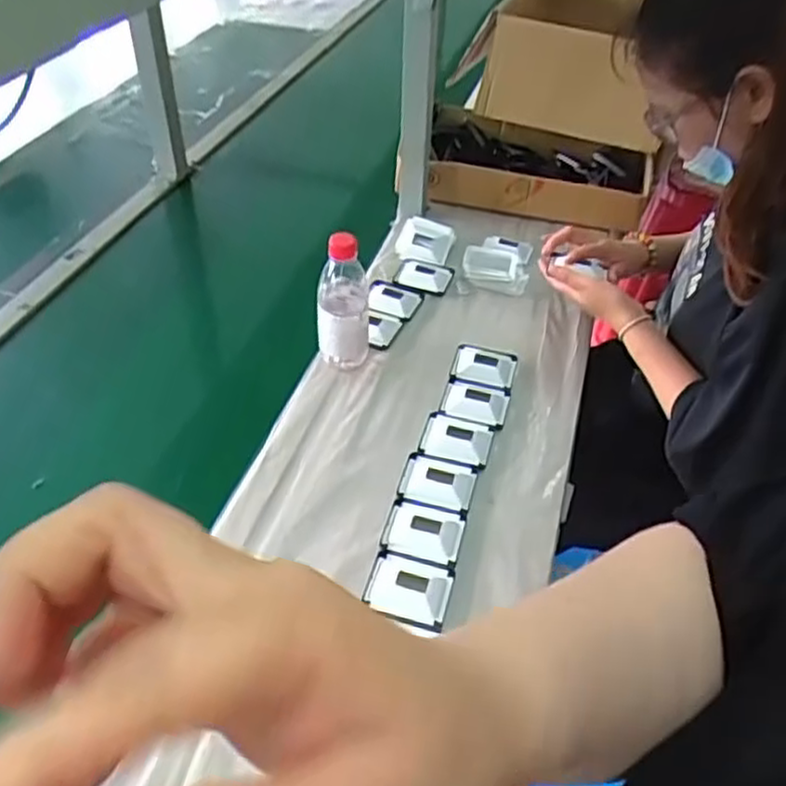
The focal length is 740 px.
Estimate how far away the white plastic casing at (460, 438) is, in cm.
85.8
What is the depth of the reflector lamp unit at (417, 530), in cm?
76.6
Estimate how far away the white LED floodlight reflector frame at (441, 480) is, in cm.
81.4
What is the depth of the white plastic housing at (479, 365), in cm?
94.8
